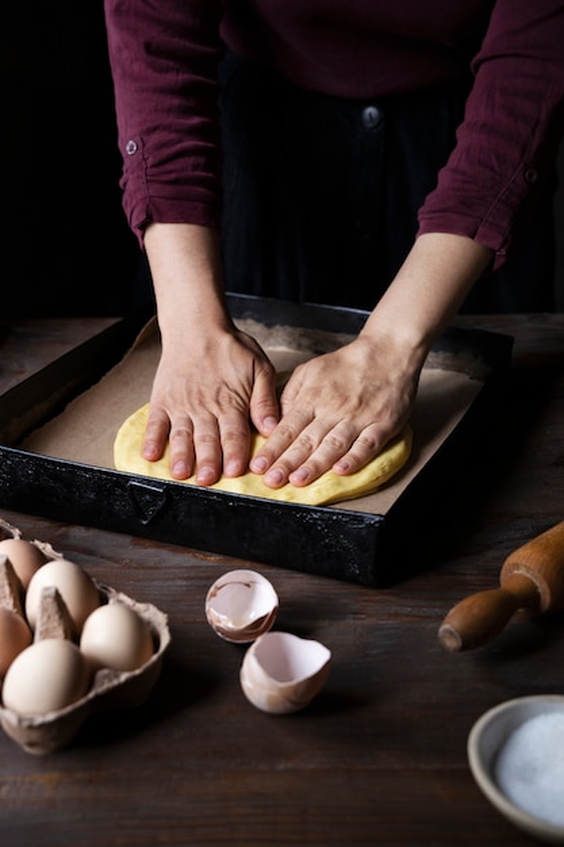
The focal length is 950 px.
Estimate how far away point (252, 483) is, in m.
1.223
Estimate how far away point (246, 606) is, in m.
0.969
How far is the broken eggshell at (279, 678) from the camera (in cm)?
86.8
